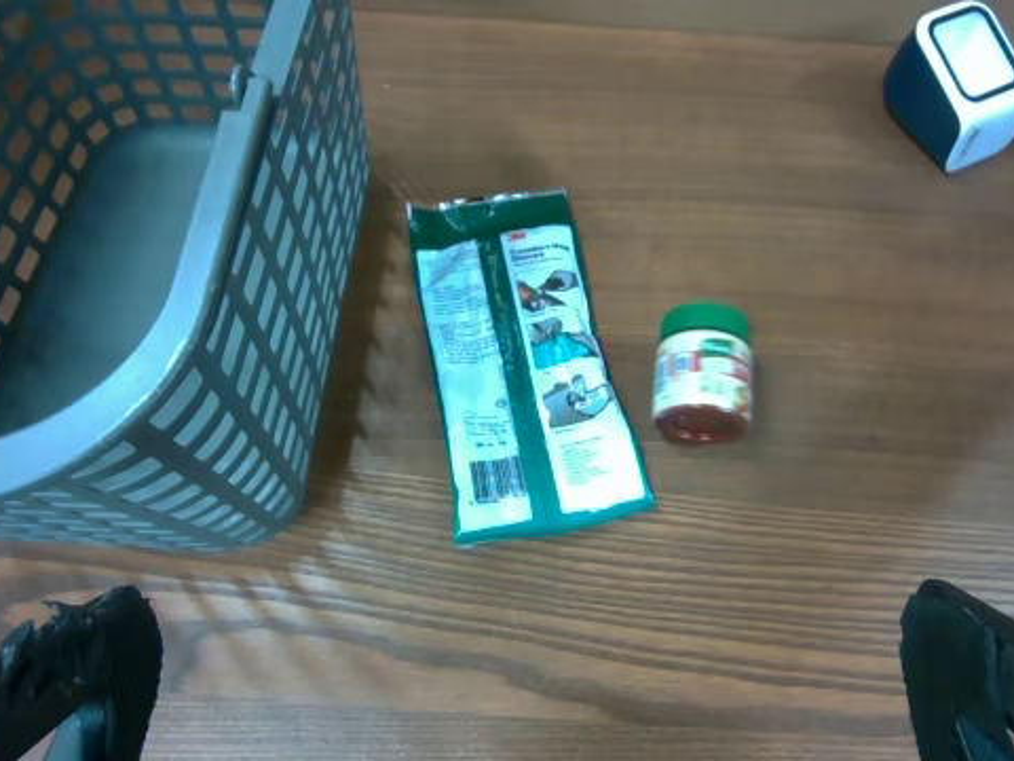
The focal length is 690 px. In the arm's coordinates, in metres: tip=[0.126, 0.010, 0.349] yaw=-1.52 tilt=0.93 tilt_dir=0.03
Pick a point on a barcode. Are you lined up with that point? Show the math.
Barcode: pixel (495, 474)
Spot straight below the gripper: (528, 707)
Offset right in the image ≈ -0.026 m
Offset up in the image ≈ 0.145 m
Image right, in the arm's axes = (cos(yaw), sin(yaw)) = (cos(-1.52), sin(-1.52)) = (0.051, -0.999)
Image up, in the arm's axes = (-sin(yaw), cos(yaw)) = (0.999, 0.051)
Move = offset right × image right + offset up × image up = -0.026 × (0.051, -0.999) + 0.145 × (0.999, 0.051) = (0.144, 0.033) m
Goal = tip + move = (0.126, 0.010) + (0.144, 0.033) = (0.270, 0.043) m
Distance to move = √(0.144² + 0.033²) = 0.148 m
Lined up (within 0.02 m)? 0.148 ≥ 0.02, so no
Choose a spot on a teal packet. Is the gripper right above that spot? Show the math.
Teal packet: pixel (541, 444)
Spot straight below the gripper: (528, 707)
Offset right in the image ≈ 0.006 m
Offset up in the image ≈ 0.168 m
Image right, in the arm's axes = (cos(yaw), sin(yaw)) = (cos(-1.52), sin(-1.52)) = (0.051, -0.999)
Image up, in the arm's axes = (-sin(yaw), cos(yaw)) = (0.999, 0.051)
Move = offset right × image right + offset up × image up = 0.006 × (0.051, -0.999) + 0.168 × (0.999, 0.051) = (0.168, 0.003) m
Goal = tip + move = (0.126, 0.010) + (0.168, 0.003) = (0.294, 0.013) m
Distance to move = √(0.168² + 0.003²) = 0.168 m
Lined up (within 0.02 m)? 0.168 ≥ 0.02, so no
